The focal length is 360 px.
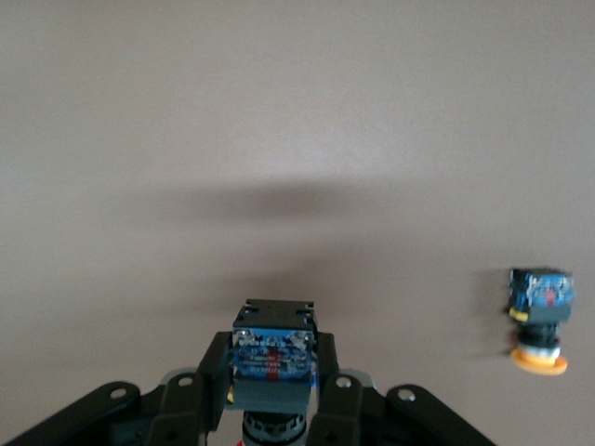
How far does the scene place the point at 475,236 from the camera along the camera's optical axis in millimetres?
298

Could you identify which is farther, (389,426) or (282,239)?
(282,239)

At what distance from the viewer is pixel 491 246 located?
29.9cm

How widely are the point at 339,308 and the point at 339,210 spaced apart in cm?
8.5

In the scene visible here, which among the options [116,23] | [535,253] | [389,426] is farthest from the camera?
[535,253]

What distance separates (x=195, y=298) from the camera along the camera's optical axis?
1.011 ft

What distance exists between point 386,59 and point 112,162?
235 millimetres

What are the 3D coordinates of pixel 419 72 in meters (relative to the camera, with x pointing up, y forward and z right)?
(0.119, 0.281, 0.094)

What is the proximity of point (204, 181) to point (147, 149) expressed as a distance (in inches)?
2.07

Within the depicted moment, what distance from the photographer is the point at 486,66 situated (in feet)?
0.919

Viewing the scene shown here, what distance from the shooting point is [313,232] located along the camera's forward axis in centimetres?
29.9

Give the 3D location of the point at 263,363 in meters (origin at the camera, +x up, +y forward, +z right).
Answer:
(-0.055, 0.142, -0.014)

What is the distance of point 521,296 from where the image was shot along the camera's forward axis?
28.6 centimetres

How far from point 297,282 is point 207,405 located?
187 millimetres

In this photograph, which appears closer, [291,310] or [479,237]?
[291,310]

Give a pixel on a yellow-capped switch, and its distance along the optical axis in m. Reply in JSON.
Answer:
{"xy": [538, 316], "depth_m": 0.279}

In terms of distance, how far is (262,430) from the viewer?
0.148m

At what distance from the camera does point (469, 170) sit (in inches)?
11.46
